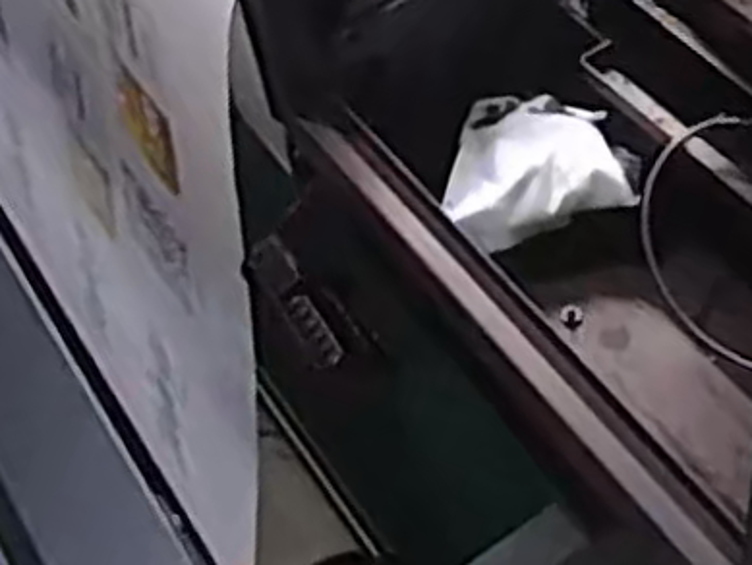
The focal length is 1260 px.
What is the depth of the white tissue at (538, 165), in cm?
53.1
